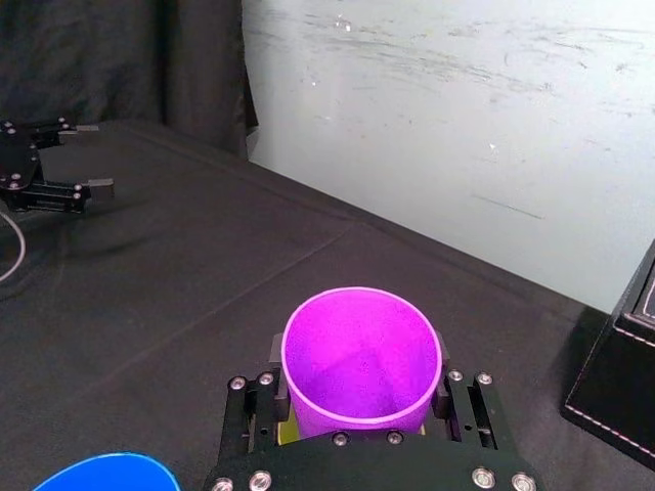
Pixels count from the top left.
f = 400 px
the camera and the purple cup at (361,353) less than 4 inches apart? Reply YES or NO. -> NO.
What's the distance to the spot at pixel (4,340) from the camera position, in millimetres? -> 307 millimetres.
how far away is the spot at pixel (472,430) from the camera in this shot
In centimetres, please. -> 14.2 centimetres.
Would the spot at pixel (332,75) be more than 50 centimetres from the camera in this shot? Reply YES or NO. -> YES.
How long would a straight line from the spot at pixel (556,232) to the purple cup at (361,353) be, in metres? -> 0.557 metres.
